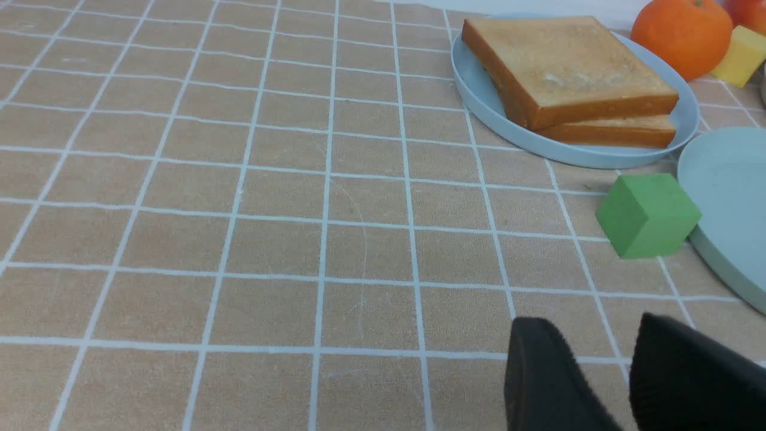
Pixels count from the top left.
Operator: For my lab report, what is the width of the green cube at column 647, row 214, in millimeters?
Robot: ~46 mm.
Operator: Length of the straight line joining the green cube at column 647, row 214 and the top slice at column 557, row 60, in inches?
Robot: ~6.2 in.
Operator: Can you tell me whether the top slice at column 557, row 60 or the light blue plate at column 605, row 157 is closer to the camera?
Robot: The light blue plate.
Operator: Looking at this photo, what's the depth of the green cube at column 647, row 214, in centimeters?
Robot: ~27.4 cm.
